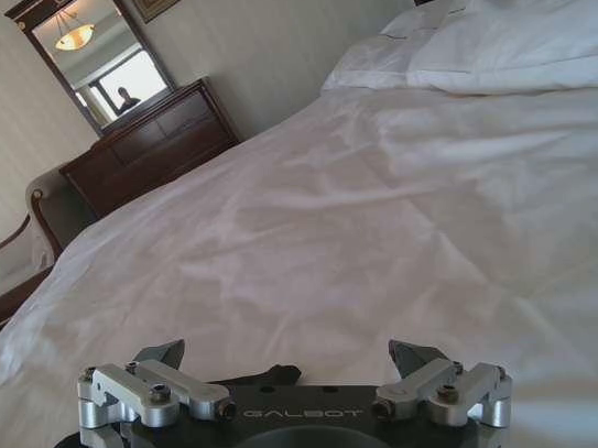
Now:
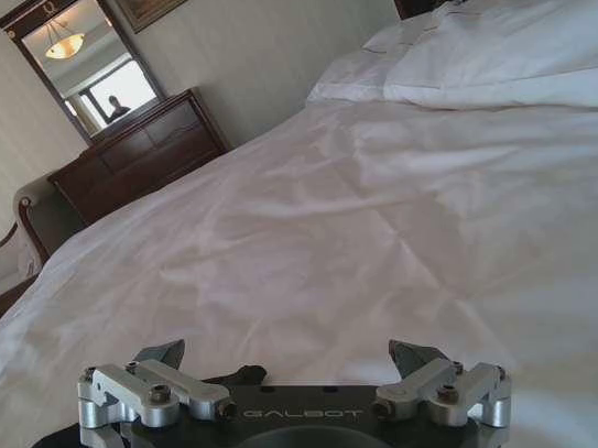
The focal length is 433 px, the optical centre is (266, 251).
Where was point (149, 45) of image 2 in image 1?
[159, 35]
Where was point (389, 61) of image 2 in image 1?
[411, 46]
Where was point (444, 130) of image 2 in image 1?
[479, 116]
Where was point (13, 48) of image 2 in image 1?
[24, 40]
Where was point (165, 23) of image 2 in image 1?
[176, 12]
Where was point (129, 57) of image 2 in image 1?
[139, 48]
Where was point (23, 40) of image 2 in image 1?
[33, 31]
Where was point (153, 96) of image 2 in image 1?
[163, 86]
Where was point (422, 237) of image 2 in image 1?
[463, 229]
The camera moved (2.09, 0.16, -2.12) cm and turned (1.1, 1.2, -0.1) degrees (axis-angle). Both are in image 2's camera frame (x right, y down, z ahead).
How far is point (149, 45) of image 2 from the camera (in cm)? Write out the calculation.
Same point in image 1: (159, 35)
Lens distortion: small
With the camera's turn undone = (159, 35) rotated by (-1.1, -1.2, 0.1) degrees = (151, 44)
Shift in x = 151 - 149 = 2 px, too small to triangulate
Depth by eye ≈ 311.4 cm
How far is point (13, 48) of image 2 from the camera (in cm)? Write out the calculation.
Same point in image 1: (24, 40)
Lens distortion: small
With the camera's turn undone = (24, 40) rotated by (-1.1, -1.2, 0.1) degrees = (15, 47)
Shift in x = 15 - 13 = 2 px, too small to triangulate
Depth by eye ≈ 306.4 cm
